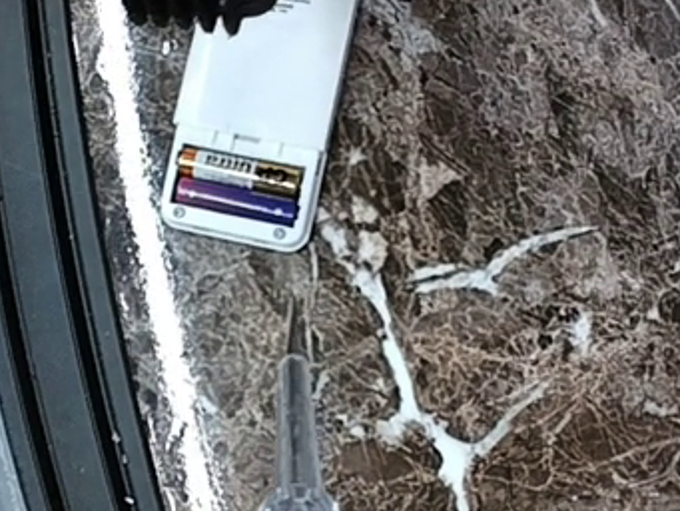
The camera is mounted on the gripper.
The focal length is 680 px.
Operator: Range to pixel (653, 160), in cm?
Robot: 24.6 cm.
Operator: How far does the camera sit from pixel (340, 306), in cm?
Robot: 24.6 cm.
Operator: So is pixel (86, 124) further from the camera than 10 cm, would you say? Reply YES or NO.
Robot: YES.
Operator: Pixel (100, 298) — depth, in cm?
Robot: 24.7 cm.
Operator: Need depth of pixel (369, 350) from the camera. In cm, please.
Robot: 24.6 cm.
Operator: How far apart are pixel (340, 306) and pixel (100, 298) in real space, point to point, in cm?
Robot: 9.0 cm.
